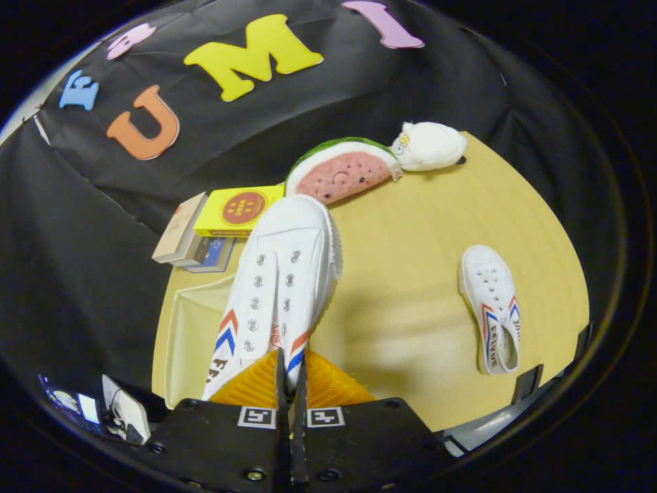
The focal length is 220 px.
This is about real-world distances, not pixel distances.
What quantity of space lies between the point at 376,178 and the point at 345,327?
0.389 metres

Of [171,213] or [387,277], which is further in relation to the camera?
[171,213]

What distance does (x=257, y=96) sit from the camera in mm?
508

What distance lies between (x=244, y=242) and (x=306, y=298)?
522mm

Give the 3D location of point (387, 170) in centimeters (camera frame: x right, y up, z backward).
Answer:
(14.8, 21.2, -49.9)

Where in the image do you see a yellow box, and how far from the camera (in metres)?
[238, 209], 0.568 metres

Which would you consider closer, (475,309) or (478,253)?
(475,309)

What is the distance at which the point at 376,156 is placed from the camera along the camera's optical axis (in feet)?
1.561

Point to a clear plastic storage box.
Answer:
[189,335]

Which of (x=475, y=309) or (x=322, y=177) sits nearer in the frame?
(x=475, y=309)

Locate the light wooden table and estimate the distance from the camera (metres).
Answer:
(421, 274), 0.378 metres

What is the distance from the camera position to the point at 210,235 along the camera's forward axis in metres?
0.559

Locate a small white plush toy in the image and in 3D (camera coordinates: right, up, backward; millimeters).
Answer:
(430,146), at (248, 265, -424)

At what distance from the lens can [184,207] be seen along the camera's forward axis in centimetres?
66.5

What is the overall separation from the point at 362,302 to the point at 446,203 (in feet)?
1.016

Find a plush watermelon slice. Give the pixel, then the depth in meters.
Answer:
(341, 172), 0.480 meters

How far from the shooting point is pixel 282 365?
0.109 m

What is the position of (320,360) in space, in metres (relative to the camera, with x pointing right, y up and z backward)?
(-0.002, -0.080, -0.119)

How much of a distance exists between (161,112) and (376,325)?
96.3cm

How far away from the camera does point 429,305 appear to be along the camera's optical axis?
1.108 feet

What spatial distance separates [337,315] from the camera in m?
0.392

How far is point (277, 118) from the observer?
0.582 m
